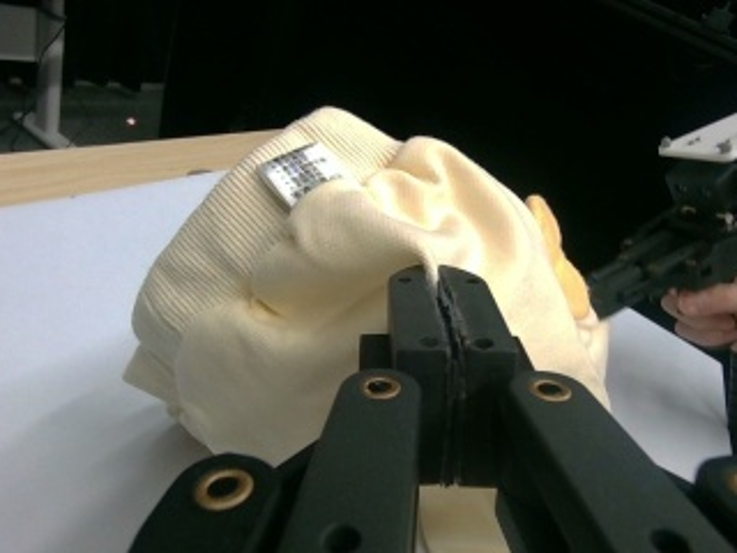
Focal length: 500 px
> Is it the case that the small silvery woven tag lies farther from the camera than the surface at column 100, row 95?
no
